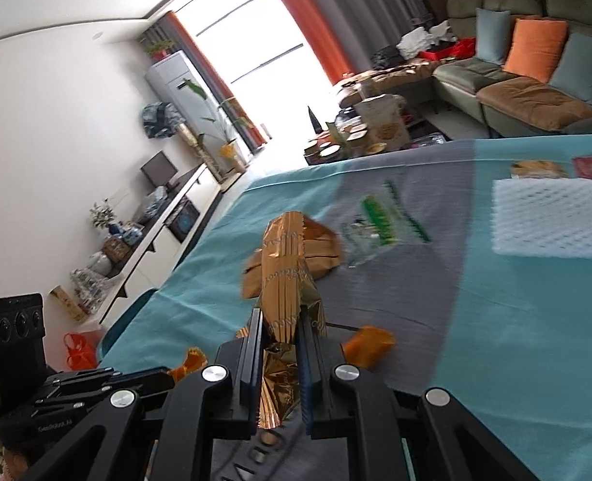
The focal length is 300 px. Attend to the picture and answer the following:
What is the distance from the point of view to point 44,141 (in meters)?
1.629

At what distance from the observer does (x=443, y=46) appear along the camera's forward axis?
6.351 ft

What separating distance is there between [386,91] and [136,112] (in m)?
2.573

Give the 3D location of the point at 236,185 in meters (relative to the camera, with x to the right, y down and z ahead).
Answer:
(-0.656, -0.614, 3.214)

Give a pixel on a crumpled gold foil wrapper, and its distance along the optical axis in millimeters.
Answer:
[287, 268], 131 millimeters

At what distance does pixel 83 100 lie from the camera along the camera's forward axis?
2061 millimetres

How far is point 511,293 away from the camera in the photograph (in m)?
0.156

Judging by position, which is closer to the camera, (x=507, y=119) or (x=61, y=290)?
(x=507, y=119)

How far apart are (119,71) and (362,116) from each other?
3093mm

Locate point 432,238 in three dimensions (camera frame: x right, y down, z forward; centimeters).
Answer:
(11.1, -0.2, 22.6)

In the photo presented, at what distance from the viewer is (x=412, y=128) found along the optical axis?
113.0cm

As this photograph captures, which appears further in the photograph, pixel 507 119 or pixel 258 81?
pixel 258 81

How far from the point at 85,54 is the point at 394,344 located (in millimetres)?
3637

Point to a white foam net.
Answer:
(558,219)

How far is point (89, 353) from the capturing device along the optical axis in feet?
4.339

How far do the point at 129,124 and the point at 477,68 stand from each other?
314.3 cm

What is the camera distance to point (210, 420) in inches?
2.55

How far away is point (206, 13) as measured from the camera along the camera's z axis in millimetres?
2926

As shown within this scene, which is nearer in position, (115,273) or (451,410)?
(451,410)
